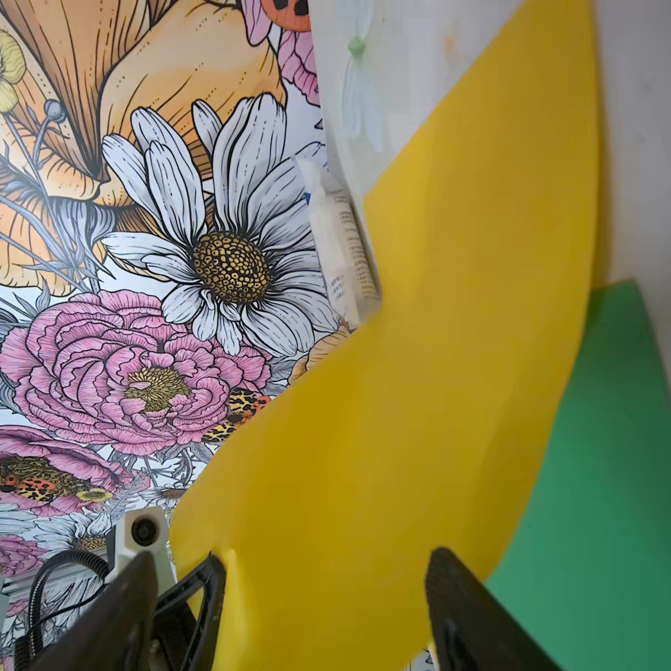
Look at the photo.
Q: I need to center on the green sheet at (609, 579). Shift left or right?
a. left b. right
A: b. right
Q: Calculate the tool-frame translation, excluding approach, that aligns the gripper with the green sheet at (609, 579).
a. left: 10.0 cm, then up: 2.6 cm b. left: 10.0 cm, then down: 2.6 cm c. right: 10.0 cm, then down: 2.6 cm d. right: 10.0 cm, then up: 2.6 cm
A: c. right: 10.0 cm, then down: 2.6 cm
